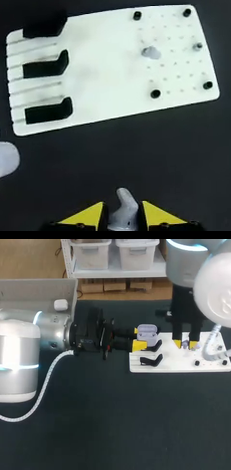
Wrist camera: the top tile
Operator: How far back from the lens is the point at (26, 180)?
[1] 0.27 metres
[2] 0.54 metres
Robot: 1
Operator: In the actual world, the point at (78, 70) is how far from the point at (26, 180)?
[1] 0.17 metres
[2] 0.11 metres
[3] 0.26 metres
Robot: 1
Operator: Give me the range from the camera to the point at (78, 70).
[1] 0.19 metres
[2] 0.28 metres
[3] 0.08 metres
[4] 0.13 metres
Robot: 2
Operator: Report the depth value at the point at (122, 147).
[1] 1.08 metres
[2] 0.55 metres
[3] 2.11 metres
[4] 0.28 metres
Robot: 4
